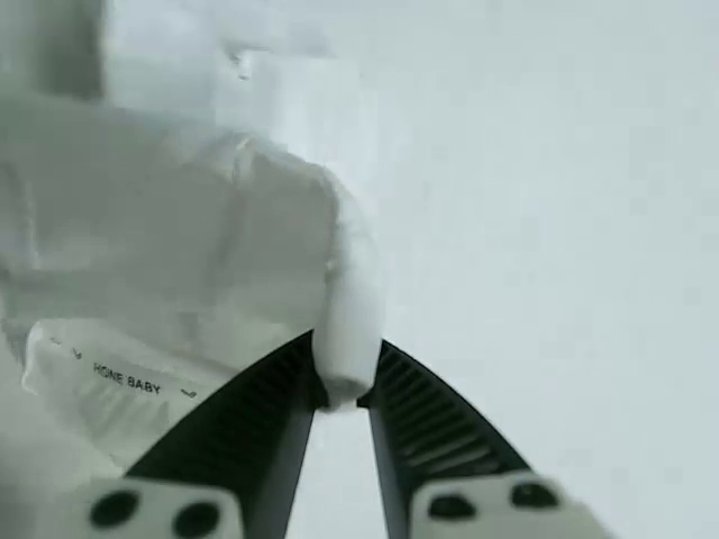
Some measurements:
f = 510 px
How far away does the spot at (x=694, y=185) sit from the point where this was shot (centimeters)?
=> 31.7 cm
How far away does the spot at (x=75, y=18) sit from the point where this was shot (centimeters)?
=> 22.6 cm
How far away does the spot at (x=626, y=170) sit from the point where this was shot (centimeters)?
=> 30.3 cm
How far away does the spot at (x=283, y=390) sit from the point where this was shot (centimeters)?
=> 8.5 cm
